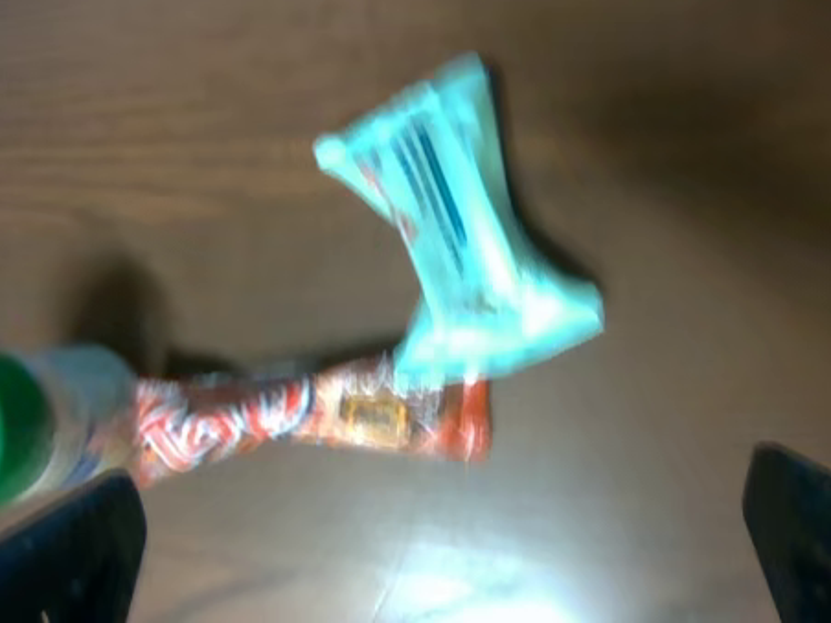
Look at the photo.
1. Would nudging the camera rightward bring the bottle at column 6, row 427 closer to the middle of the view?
no
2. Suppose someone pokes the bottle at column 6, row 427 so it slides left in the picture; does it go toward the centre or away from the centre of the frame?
away from the centre
